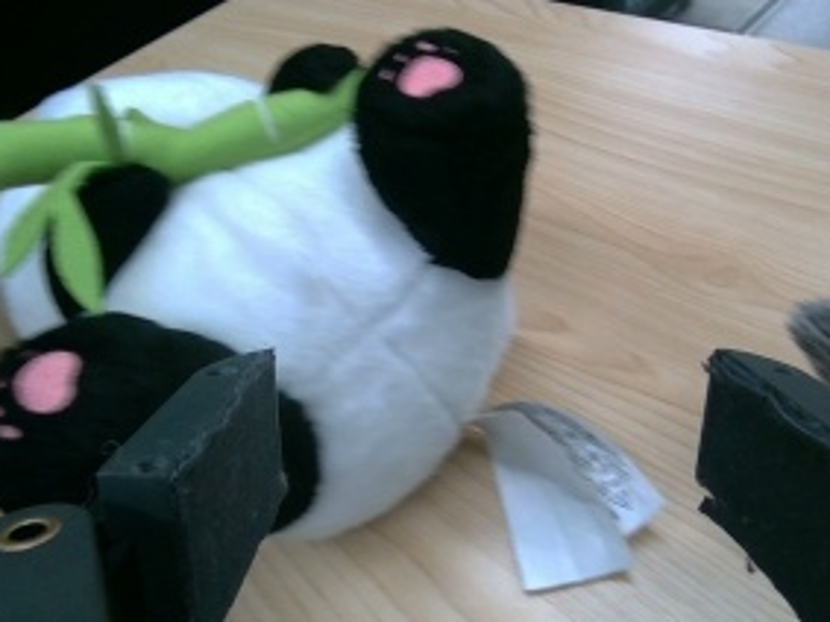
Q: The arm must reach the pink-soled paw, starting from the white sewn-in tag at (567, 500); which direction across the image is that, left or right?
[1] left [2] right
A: [1]
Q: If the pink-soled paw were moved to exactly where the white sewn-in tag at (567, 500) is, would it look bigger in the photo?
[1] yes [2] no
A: [2]
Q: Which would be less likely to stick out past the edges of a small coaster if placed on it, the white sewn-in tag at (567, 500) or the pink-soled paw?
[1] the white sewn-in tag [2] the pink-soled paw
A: [2]
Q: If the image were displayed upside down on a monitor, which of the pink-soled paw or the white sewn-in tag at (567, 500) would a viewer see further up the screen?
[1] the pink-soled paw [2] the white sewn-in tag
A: [2]
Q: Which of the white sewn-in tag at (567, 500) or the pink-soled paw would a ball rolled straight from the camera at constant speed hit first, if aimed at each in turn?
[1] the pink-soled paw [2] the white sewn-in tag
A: [1]
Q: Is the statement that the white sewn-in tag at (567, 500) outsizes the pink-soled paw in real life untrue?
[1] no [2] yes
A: [1]
